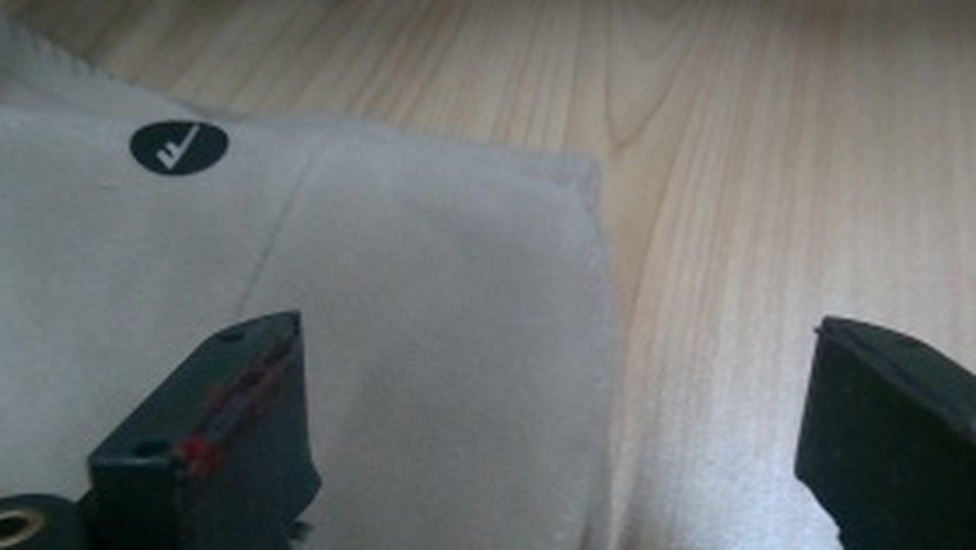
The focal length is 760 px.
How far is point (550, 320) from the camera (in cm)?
13.4
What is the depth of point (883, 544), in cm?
8.4
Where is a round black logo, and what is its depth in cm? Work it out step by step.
Position in the image: (180, 148)
Opposite edges: (131, 147), (225, 147)
Size in pixels = 225 - 131 = 94 px
True size ~ 1.5 cm
Distance from the camera = focal length * true size / size in pixels = 760 * 1.5 / 94 = 12.1 cm
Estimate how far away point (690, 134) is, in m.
0.170
